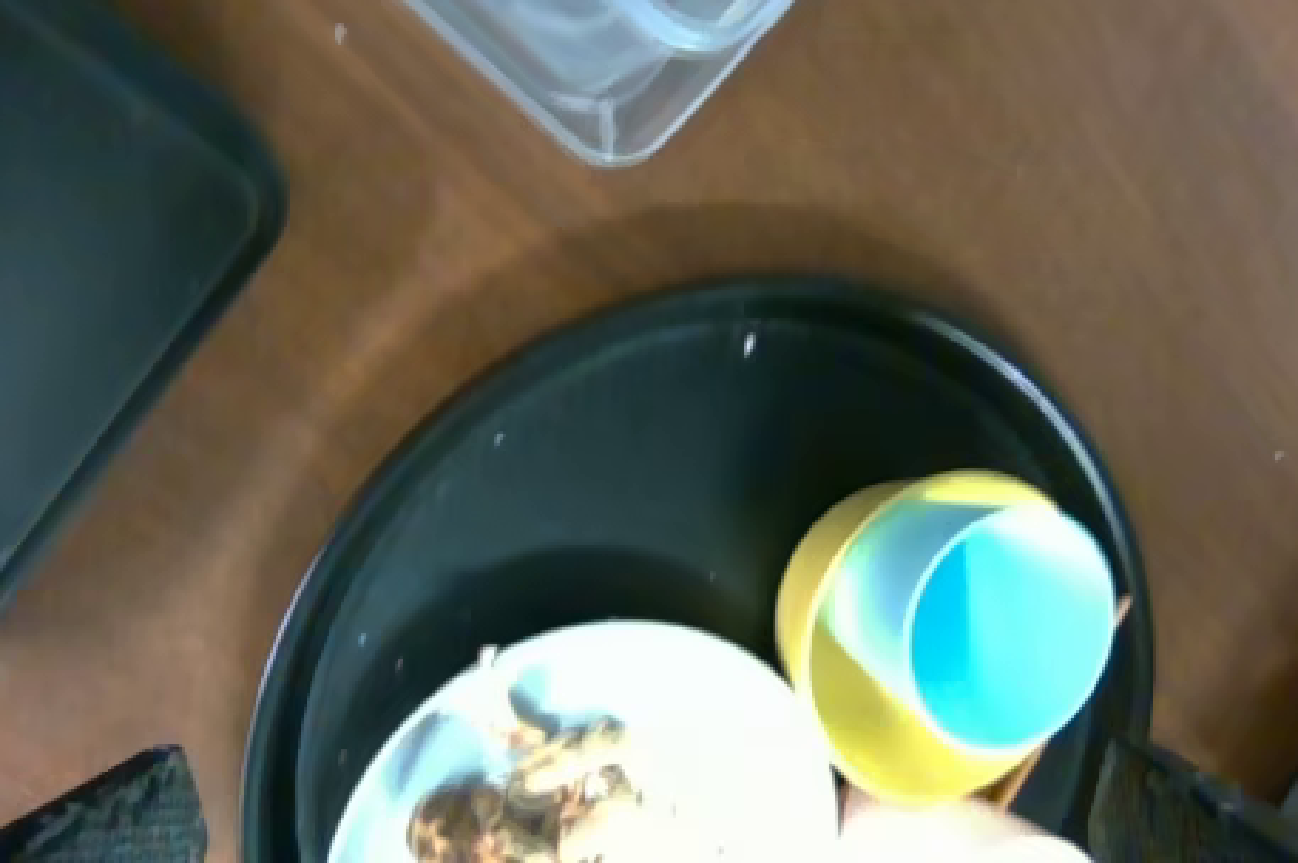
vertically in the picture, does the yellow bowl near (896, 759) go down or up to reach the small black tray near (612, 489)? up
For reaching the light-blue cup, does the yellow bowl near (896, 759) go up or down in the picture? up
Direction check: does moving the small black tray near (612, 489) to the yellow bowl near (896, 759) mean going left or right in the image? right
